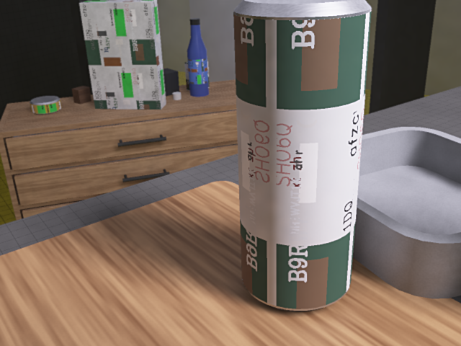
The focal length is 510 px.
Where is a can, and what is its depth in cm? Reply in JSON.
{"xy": [299, 145], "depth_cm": 19.4}
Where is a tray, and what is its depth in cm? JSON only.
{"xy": [415, 199], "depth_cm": 32.0}
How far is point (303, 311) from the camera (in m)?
0.23
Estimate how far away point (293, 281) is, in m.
0.22
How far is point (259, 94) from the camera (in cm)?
19.2
